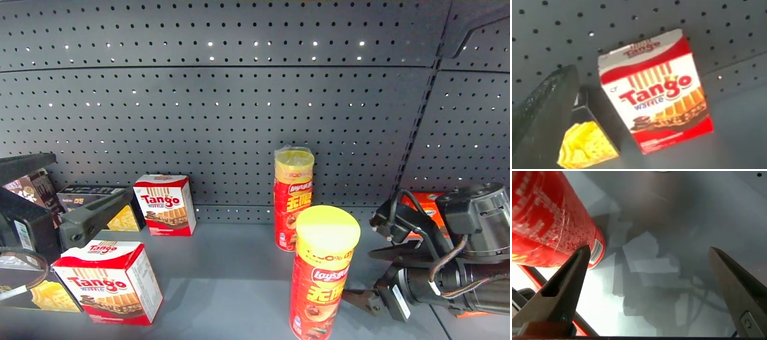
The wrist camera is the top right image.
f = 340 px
Question: Would a 6in slot accommodate the back wafer box at column 656, row 93 widthwise? Answer yes or no.
Answer: Yes.

Question: What's the distance to the back wafer box at column 656, row 93 from the camera position? Answer in a sentence.
Answer: Relative to the camera, the back wafer box at column 656, row 93 sits at a depth of 14.4in.

